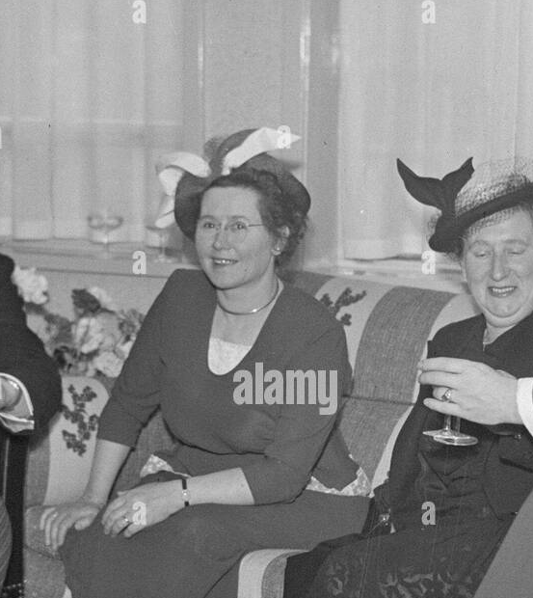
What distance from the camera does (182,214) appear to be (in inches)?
128

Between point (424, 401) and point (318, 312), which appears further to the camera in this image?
point (318, 312)

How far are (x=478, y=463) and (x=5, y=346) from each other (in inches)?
42.7

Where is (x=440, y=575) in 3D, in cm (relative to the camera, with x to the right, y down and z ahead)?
(30, 47, 247)

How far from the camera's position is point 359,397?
3.38 m

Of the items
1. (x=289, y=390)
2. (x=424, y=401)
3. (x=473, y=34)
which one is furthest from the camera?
(x=473, y=34)

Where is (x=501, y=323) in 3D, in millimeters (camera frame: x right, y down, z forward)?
(451, 47, 2809)

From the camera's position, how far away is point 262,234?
10.0 ft

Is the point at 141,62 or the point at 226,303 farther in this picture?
the point at 141,62

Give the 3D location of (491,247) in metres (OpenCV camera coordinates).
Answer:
(0.42, -0.10, 2.78)

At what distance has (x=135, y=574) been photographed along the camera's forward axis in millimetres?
2845

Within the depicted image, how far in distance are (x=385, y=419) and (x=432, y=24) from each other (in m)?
1.37

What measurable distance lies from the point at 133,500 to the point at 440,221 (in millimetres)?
821

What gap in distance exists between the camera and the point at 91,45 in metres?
4.79

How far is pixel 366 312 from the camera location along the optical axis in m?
3.43

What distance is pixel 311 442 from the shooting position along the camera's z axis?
292 centimetres

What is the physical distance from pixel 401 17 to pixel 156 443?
4.88ft

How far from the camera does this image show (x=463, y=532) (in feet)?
8.38

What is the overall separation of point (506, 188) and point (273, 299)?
1.95 ft

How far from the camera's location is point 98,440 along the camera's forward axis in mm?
3221

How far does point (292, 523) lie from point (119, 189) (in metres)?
2.08

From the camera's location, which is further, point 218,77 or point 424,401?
point 218,77

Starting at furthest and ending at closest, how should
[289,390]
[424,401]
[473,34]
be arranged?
[473,34] → [289,390] → [424,401]
